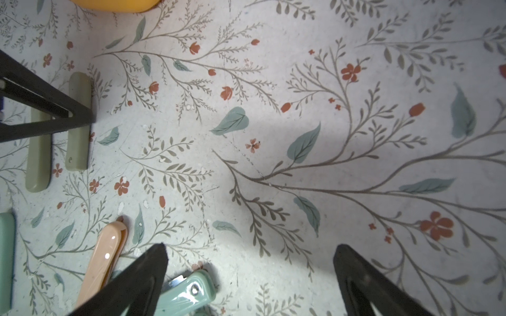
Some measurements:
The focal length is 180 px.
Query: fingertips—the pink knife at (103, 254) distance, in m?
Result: 0.15 m
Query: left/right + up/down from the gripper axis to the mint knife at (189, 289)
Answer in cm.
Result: Left by 5 cm / down by 6 cm
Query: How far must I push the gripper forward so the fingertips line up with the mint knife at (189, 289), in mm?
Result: 14 mm
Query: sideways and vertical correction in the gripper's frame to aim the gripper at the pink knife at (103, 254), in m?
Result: Left by 0.13 m / down by 0.05 m
